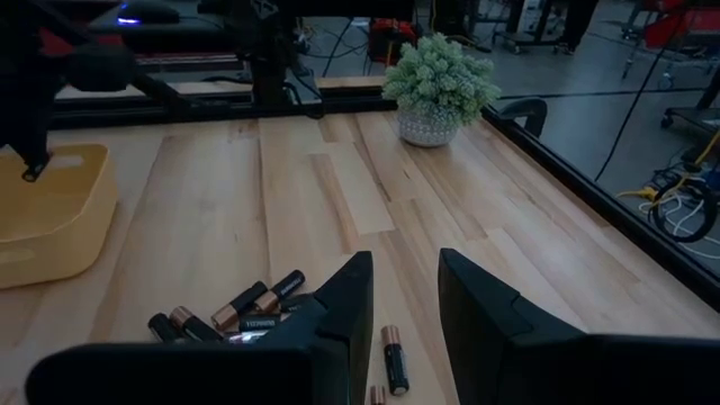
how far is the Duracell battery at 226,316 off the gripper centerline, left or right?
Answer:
11.9 cm left.
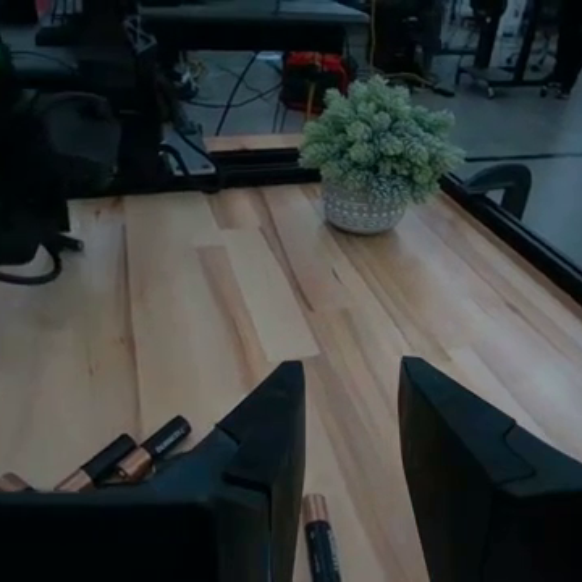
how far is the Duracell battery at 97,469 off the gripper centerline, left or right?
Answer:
11.9 cm left.
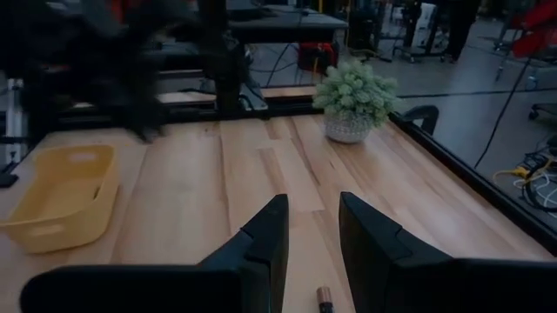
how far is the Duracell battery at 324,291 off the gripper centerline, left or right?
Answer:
3.3 cm right.
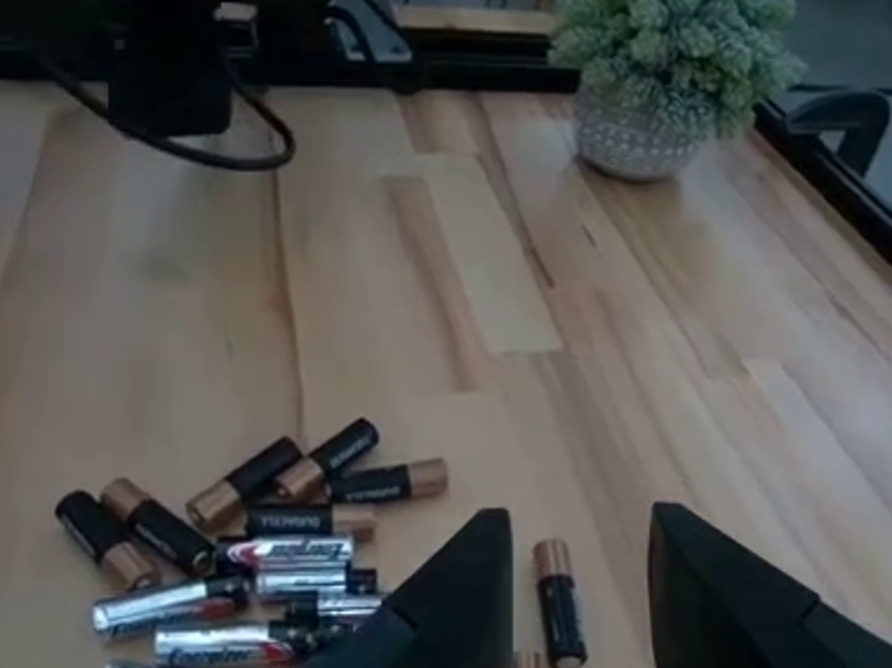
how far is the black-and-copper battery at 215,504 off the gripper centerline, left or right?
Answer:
11.6 cm left.
